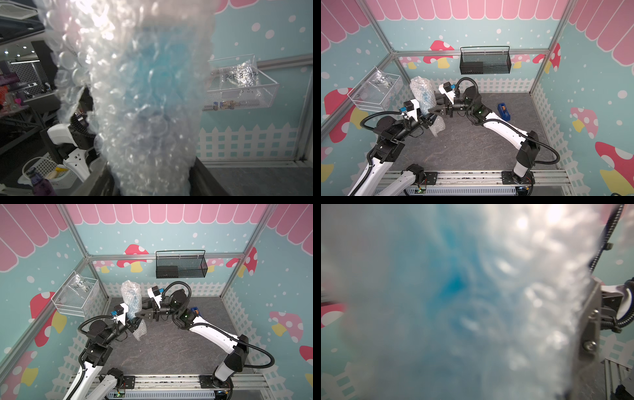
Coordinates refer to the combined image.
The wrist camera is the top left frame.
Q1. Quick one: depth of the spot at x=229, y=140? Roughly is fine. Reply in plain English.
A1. Seen from the camera, the spot at x=229, y=140 lies at a depth of 61 cm.

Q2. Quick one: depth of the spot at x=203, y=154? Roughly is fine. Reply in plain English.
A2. Seen from the camera, the spot at x=203, y=154 lies at a depth of 66 cm.

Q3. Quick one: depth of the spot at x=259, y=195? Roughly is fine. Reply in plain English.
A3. Seen from the camera, the spot at x=259, y=195 lies at a depth of 46 cm.

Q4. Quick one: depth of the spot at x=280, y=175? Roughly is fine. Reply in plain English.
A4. Seen from the camera, the spot at x=280, y=175 lies at a depth of 51 cm.

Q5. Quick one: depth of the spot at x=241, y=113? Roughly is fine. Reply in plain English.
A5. Seen from the camera, the spot at x=241, y=113 lies at a depth of 56 cm.

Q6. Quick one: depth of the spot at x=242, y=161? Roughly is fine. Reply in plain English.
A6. Seen from the camera, the spot at x=242, y=161 lies at a depth of 64 cm.

